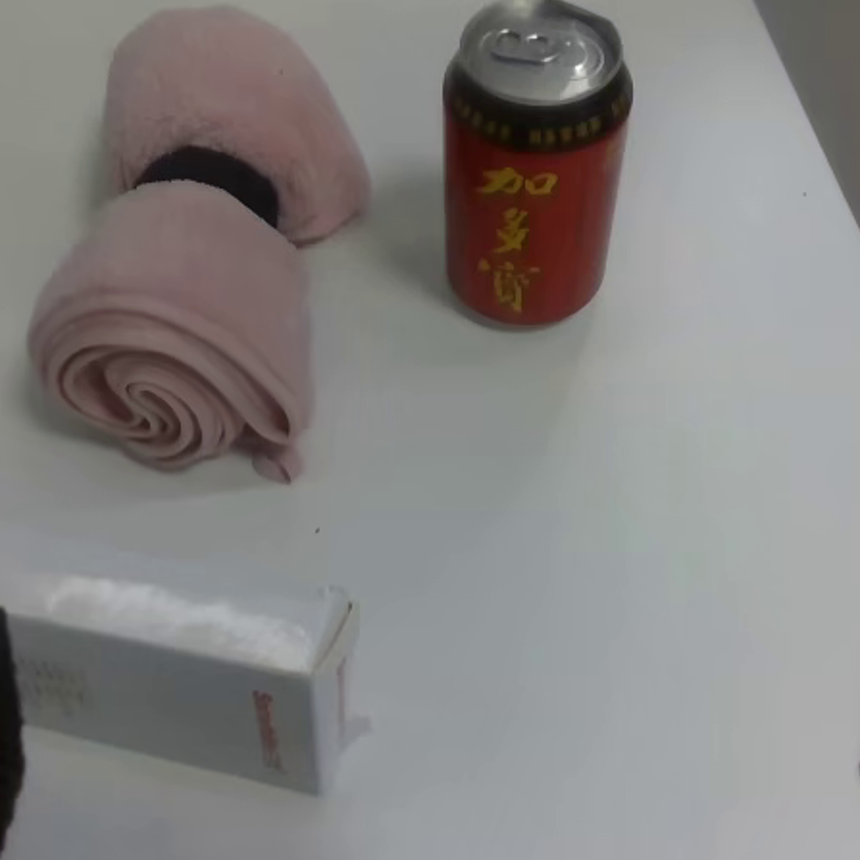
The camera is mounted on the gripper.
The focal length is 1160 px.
(1) Compute the distance along the gripper's forward axis from the finger tips to the toothpaste box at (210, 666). Answer in cm.
Solution: 15.1
(2) how should u move the fingers to reach the red can at (539, 79) (side, height, depth)
Answer in cm.
Solution: right 3.6, up 2.8, forward 28.7
(3) Determine if the toothpaste box is positioned left of the end effector.
Solution: Yep.
